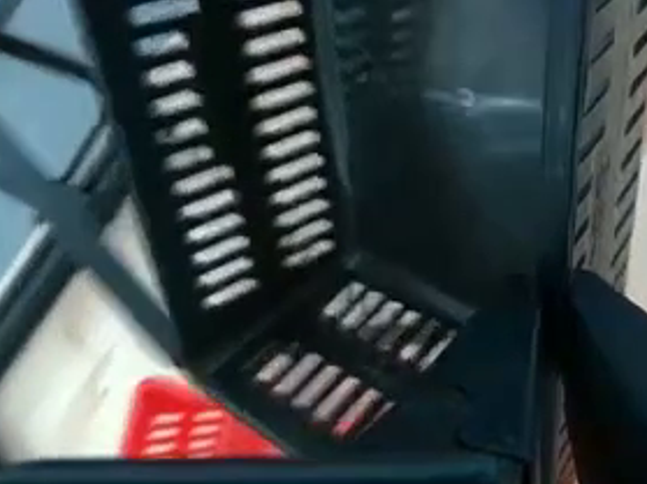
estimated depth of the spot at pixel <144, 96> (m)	0.17
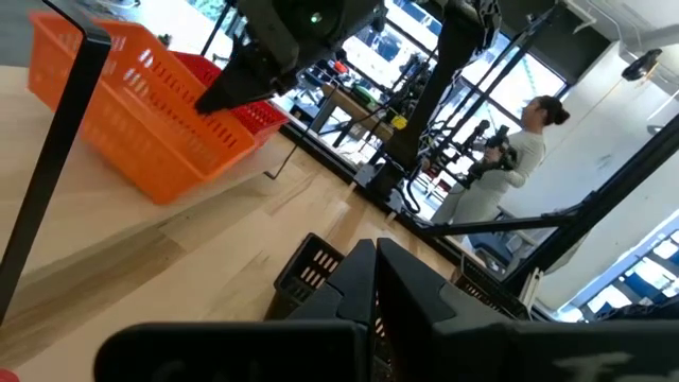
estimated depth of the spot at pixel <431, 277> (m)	0.08
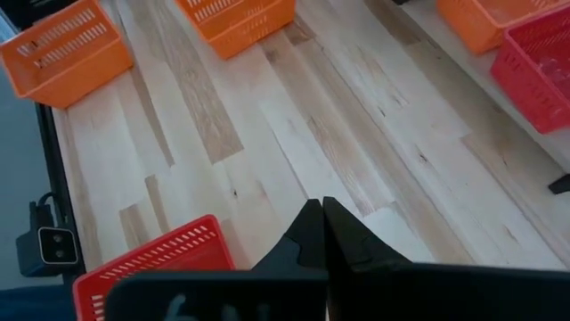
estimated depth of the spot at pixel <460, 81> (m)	0.38
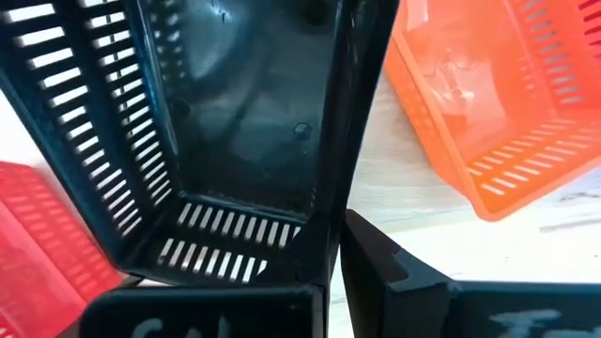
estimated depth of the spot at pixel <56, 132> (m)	0.12
